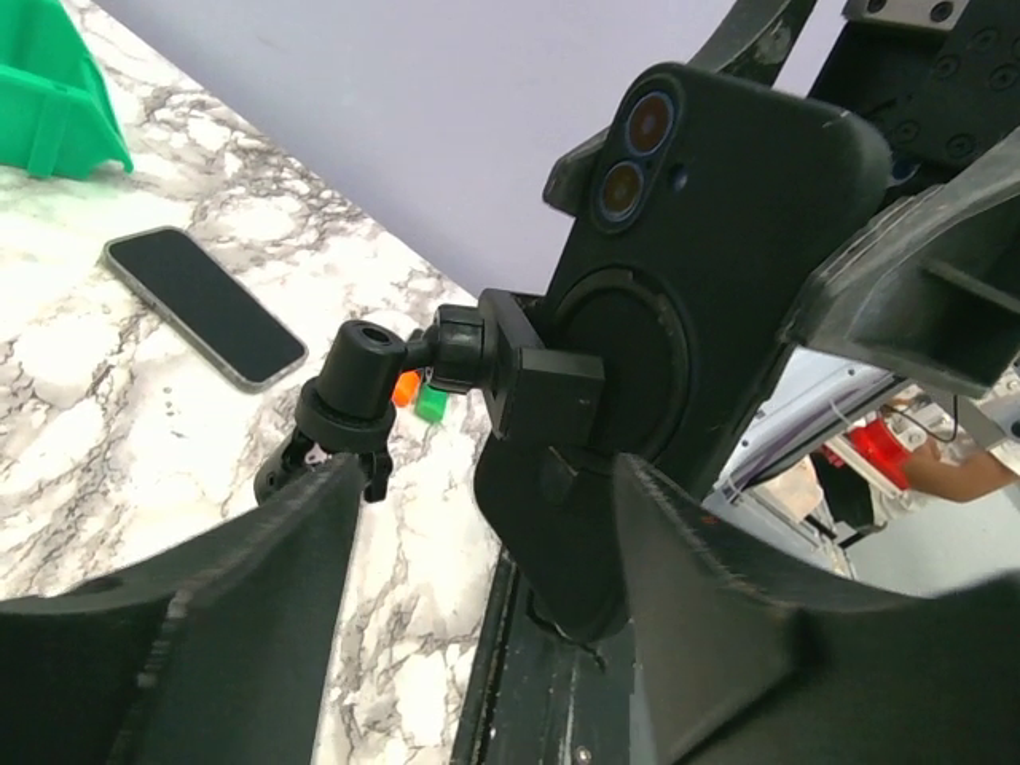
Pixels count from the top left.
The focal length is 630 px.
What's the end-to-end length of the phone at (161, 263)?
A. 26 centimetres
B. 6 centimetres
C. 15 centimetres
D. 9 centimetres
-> C.
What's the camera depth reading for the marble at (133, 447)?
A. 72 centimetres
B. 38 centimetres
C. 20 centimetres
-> B.
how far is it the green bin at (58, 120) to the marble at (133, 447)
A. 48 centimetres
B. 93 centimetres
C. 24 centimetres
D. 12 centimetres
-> C.
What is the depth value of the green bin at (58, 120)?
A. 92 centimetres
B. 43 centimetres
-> B.
